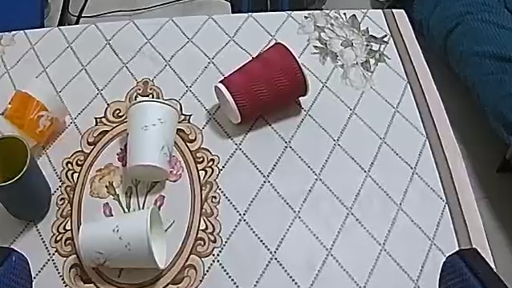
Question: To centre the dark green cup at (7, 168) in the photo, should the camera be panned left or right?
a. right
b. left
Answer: b

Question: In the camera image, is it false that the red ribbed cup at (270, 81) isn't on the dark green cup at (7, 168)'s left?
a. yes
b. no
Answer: b

